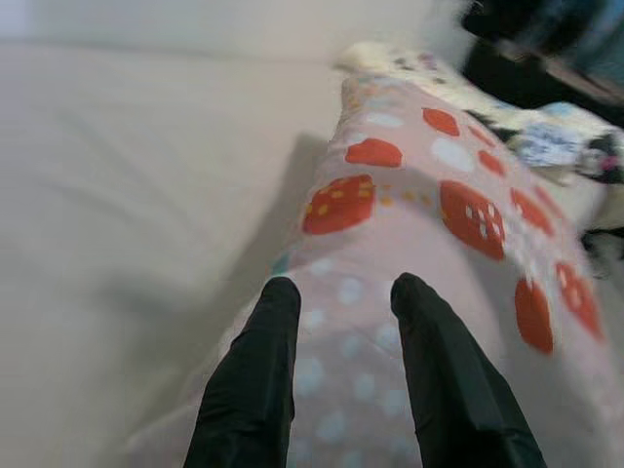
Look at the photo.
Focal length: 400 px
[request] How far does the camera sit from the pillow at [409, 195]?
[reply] 32.4 centimetres.
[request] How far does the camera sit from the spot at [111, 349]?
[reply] 29.1 centimetres.
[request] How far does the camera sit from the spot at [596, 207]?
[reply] 92.5 centimetres.
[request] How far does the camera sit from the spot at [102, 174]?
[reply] 47.6 centimetres.
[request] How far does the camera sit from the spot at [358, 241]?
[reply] 24.8 centimetres.
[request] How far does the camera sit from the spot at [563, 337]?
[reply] 26.2 centimetres.
